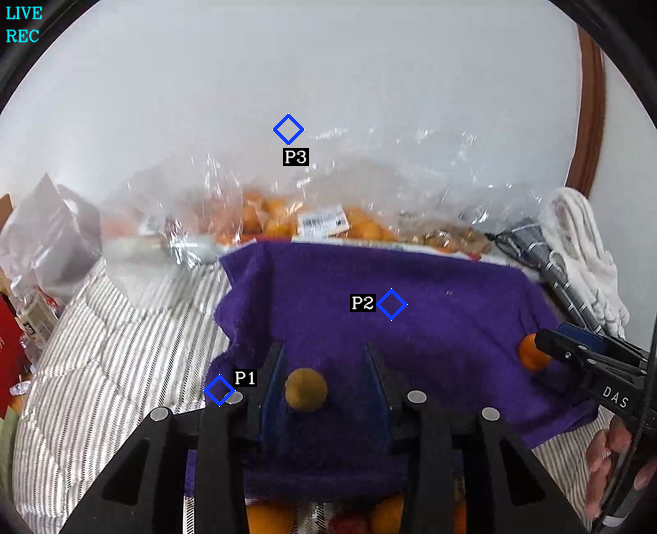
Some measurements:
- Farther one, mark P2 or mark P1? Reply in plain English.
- Of the pair mark P2 and mark P1, the one farther out is mark P2.
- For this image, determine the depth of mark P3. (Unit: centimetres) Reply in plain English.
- Mark P3 has a depth from the camera of 30.7 cm.
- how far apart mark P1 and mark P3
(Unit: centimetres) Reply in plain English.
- The distance separating mark P1 and mark P3 is roughly 33.5 cm.
